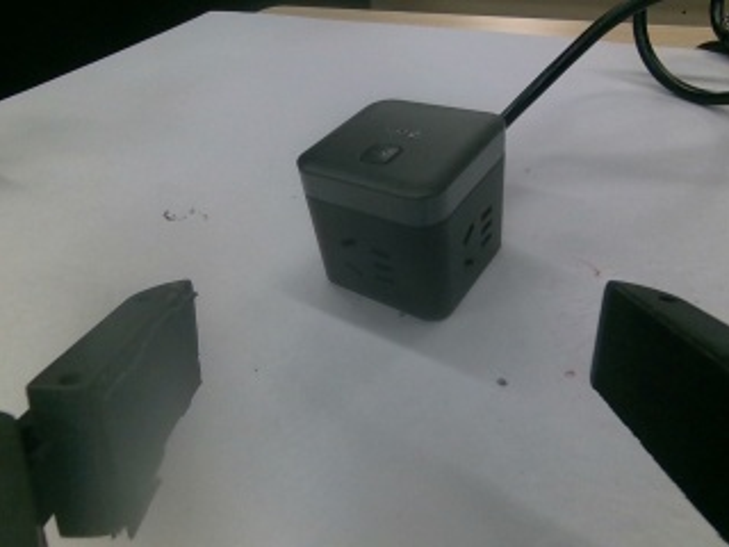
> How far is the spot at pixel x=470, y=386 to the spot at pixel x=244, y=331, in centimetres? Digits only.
9
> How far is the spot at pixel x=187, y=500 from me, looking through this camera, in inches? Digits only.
6
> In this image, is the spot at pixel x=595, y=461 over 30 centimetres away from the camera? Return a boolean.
False
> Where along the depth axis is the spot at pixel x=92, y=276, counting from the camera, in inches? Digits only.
9
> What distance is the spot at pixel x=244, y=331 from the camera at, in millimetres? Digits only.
198
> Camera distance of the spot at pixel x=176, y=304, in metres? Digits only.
0.09
